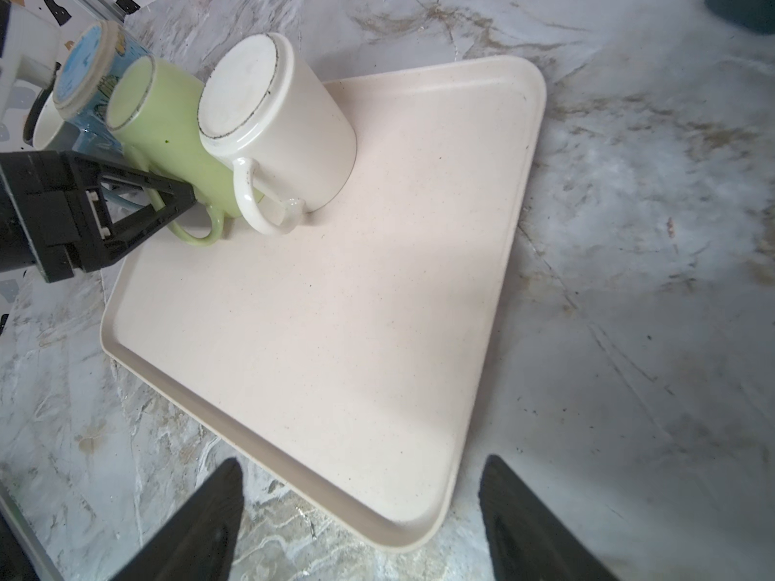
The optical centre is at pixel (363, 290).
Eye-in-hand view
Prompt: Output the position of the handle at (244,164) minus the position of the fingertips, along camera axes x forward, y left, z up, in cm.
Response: (10.1, 7.1, 12.1)

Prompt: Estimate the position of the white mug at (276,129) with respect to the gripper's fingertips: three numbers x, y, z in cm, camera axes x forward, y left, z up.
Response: (9.2, 5.0, 13.6)

